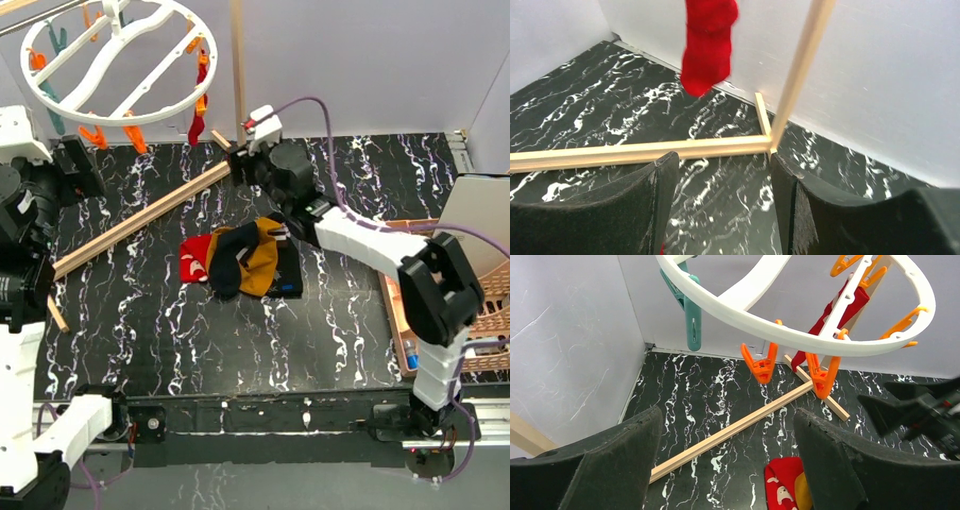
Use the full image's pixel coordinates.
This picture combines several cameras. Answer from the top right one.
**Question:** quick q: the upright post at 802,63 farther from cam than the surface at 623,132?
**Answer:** No

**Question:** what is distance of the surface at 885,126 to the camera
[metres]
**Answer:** 0.412 metres

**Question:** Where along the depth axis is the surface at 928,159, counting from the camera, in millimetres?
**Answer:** 411 millimetres

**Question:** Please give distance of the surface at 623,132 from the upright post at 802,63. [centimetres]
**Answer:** 35.7 centimetres

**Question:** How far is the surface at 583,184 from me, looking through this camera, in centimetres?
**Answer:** 38.1 centimetres

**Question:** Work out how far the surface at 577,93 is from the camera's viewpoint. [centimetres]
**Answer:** 50.0 centimetres

